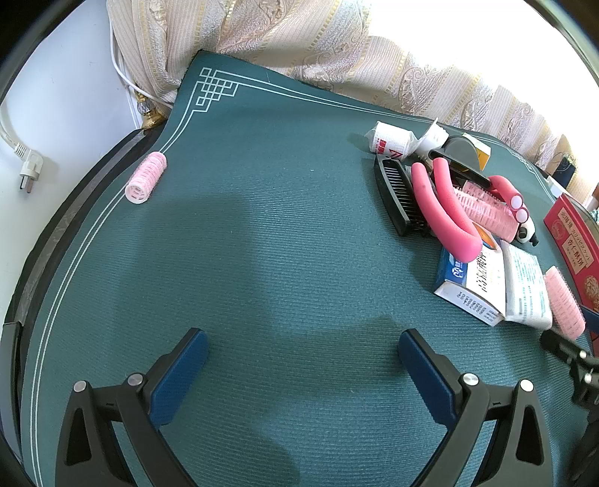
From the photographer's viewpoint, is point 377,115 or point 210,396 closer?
point 210,396

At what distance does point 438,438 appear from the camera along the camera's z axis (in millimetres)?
78

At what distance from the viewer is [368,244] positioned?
15.3 centimetres

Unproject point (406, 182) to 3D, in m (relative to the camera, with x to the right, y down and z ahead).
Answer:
(0.090, -0.069, 0.176)

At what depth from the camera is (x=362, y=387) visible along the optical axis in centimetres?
10.0

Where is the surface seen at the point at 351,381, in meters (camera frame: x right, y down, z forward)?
(0.024, 0.059, 0.102)

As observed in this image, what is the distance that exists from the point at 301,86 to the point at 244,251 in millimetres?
369

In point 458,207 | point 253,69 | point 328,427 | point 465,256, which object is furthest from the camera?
point 253,69

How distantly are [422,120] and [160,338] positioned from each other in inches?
20.16

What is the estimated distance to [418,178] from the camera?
0.160 m

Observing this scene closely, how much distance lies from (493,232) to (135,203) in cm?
33.6

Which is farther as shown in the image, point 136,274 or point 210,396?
point 136,274

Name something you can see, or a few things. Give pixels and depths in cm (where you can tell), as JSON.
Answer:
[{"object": "small pink roller", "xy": [145, 178], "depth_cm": 17.4}, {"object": "curtain", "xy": [299, 38]}, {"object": "black comb", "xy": [397, 194], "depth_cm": 16.7}]

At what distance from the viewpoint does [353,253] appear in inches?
5.87

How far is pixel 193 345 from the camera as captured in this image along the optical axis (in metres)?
0.092

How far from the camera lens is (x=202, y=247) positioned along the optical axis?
151 millimetres

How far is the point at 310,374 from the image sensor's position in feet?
0.343

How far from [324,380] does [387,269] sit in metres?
0.079
